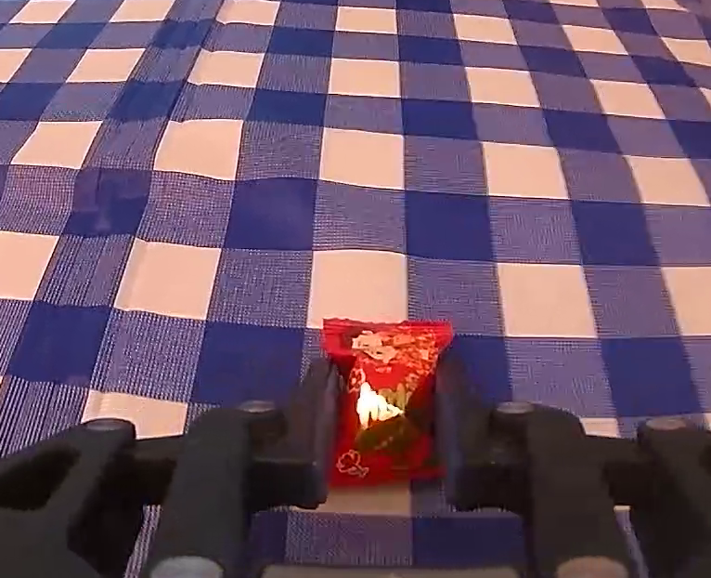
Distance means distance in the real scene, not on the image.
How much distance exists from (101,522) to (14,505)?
12 millimetres

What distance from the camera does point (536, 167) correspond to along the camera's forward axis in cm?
24.0

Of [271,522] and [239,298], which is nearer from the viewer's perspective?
[271,522]

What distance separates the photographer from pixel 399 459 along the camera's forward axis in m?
0.15

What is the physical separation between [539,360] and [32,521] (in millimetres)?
147

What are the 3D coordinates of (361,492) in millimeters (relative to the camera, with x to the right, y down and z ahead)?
(1, 48, 160)

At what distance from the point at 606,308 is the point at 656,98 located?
0.13m

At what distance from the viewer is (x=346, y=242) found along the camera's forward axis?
21.3cm

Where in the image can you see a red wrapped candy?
[382,406]

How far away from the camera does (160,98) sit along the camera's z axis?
0.835ft

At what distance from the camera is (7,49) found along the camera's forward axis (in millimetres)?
279

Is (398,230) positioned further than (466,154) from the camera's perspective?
No

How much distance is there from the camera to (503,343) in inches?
7.54

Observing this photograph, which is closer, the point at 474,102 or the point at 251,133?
the point at 251,133

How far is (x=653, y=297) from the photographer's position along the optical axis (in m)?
0.20

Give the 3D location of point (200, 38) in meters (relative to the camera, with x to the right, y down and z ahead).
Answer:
(-0.070, -0.108, 0.285)

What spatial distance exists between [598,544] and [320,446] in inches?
1.86

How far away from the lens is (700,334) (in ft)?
0.64
